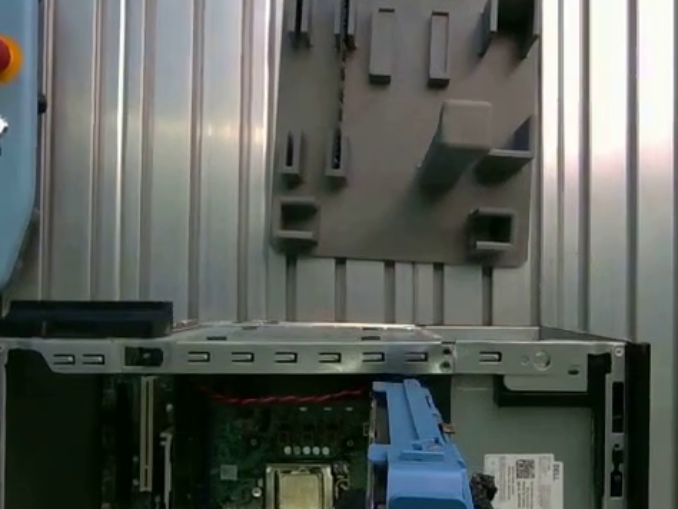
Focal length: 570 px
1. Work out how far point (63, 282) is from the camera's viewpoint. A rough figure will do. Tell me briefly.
About 47 cm.
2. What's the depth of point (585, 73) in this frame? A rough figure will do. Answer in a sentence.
It's 46 cm away.
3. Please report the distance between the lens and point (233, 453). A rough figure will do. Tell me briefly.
44 cm from the camera.
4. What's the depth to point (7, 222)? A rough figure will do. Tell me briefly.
Somewhere near 43 cm.
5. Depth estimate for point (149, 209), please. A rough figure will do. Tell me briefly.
Around 47 cm.
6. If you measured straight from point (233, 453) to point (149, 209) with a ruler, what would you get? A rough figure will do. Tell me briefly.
Around 21 cm.
